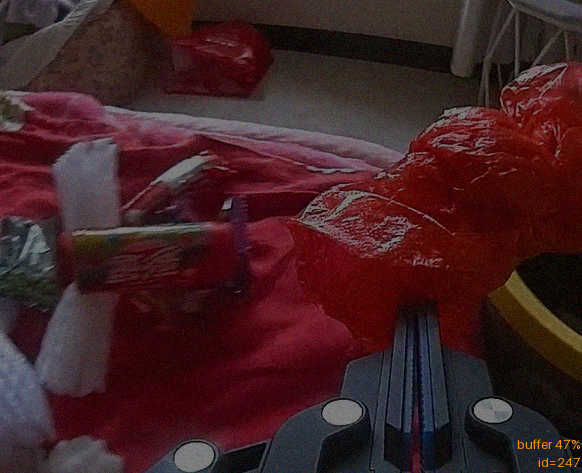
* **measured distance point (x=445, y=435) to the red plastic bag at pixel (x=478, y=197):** 69 mm.
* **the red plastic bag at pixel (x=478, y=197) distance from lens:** 119 mm.
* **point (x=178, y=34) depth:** 1474 mm.
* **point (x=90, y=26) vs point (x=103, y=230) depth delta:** 981 mm.
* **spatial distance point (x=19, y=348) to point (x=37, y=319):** 22 mm.
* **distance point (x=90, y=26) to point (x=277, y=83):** 642 mm.
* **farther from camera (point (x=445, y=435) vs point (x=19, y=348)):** Point (x=19, y=348).
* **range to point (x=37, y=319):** 255 mm.
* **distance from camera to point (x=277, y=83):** 1479 mm.
